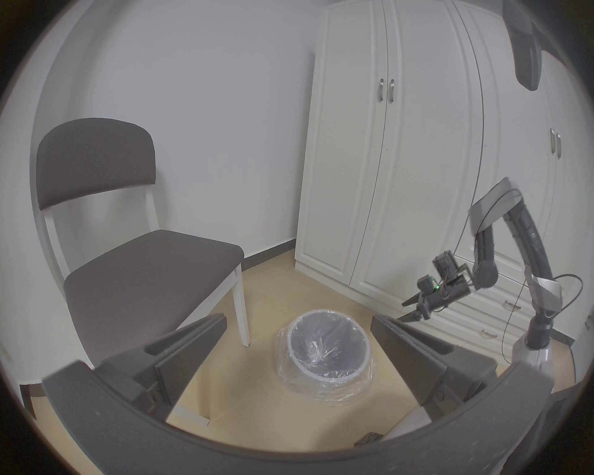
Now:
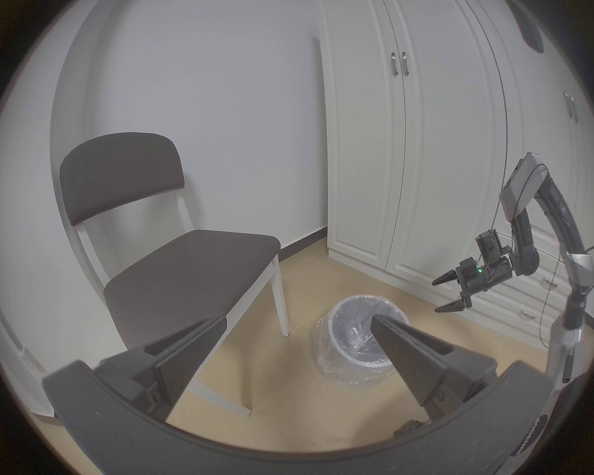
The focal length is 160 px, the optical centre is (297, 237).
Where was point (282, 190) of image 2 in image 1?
[254, 199]
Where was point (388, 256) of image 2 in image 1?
[352, 272]
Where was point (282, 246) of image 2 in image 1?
[246, 255]
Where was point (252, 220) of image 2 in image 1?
[221, 225]
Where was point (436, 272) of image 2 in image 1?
[398, 291]
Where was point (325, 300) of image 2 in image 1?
[288, 312]
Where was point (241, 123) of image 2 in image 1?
[222, 126]
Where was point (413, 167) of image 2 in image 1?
[383, 190]
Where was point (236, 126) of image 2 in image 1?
[217, 128]
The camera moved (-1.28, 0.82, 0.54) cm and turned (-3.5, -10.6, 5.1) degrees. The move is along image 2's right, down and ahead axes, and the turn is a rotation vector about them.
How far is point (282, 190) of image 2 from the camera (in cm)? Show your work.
In image 1: (254, 199)
Lens distortion: small
With the camera's turn undone = (254, 199) rotated by (3.5, 10.6, -5.1) degrees = (281, 193)
Parallax in y = 193 − 190 = 3 px, too small to triangulate
Estimated depth ≈ 91.5 cm
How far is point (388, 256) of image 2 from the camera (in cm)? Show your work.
In image 1: (352, 272)
Lens distortion: too large to triangulate
Estimated depth ≈ 74.5 cm
